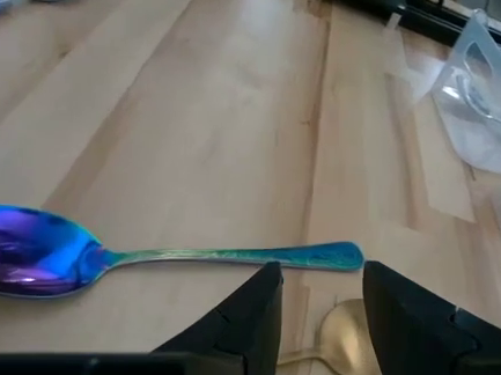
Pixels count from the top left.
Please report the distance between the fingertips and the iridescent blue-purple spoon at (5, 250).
13.0 centimeters

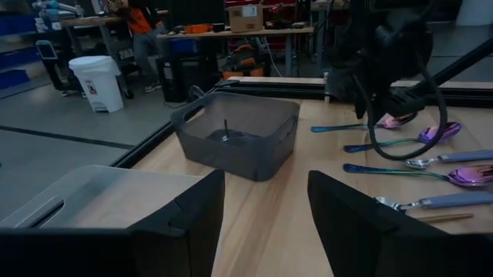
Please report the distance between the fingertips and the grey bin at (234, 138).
39.0 centimeters

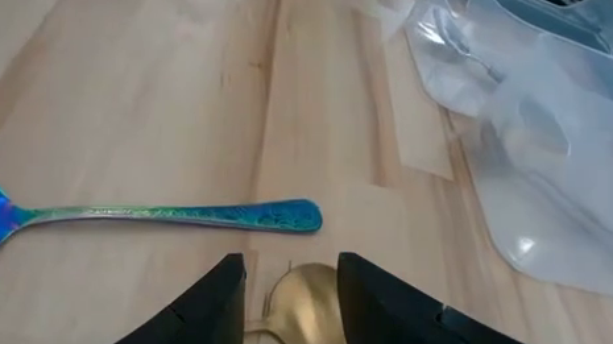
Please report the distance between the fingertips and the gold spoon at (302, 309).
7.9 centimeters

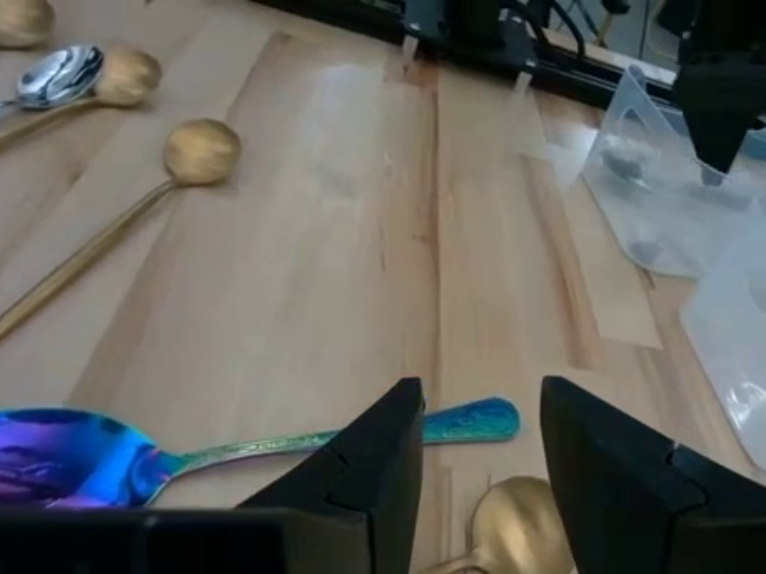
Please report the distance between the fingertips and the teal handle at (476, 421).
13.1 centimeters

